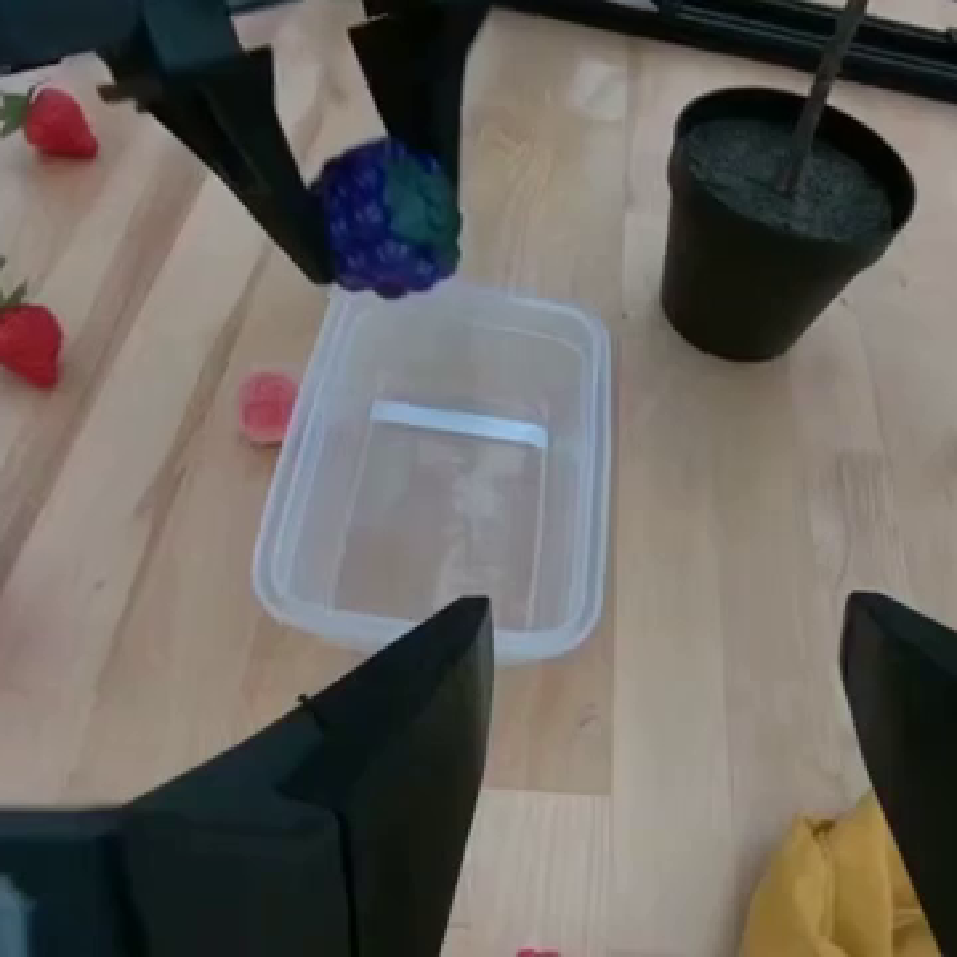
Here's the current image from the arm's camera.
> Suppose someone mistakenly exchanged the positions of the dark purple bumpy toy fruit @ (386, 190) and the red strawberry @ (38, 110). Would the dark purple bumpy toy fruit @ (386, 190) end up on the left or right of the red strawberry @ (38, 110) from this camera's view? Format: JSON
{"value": "left"}
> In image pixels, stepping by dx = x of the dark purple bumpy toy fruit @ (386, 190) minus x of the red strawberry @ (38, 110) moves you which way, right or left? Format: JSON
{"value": "right"}
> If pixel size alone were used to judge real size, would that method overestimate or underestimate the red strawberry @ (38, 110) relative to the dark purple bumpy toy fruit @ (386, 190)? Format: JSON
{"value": "underestimate"}
